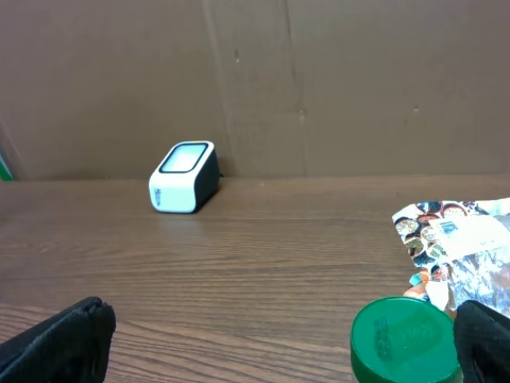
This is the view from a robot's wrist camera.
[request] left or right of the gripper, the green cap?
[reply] Right
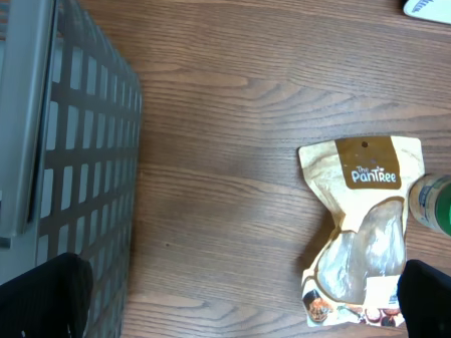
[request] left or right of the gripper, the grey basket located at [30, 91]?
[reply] Left
